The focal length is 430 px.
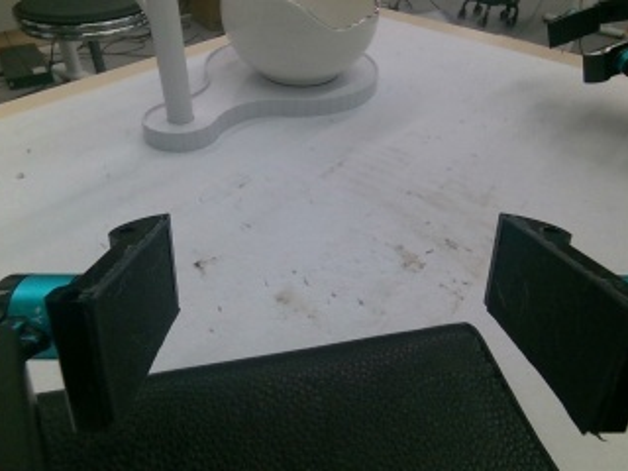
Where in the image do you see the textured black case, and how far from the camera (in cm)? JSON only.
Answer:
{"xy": [320, 403], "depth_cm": 15.8}

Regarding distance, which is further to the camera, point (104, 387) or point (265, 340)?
point (265, 340)

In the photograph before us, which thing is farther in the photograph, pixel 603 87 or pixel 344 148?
pixel 603 87

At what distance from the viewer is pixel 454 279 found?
23.4cm

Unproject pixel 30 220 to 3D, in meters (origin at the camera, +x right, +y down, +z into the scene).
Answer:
(-0.170, -0.009, 0.246)

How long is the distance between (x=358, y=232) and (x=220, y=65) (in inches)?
9.78

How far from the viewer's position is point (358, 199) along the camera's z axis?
0.928ft

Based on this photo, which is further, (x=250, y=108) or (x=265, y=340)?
(x=250, y=108)

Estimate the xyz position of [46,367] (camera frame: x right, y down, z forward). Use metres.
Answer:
(-0.117, 0.058, 0.179)

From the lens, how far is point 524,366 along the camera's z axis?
0.20 meters

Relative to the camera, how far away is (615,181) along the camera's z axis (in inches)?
12.56

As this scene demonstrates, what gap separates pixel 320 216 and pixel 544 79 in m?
0.35

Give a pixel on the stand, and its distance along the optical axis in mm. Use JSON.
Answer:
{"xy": [173, 69], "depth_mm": 294}

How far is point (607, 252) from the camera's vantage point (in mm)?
260

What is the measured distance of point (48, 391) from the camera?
0.534ft

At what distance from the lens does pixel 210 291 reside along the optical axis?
21.6 cm

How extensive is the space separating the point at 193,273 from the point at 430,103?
0.942 ft

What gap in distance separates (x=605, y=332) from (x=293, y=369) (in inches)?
4.58

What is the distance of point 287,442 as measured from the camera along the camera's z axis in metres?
0.15
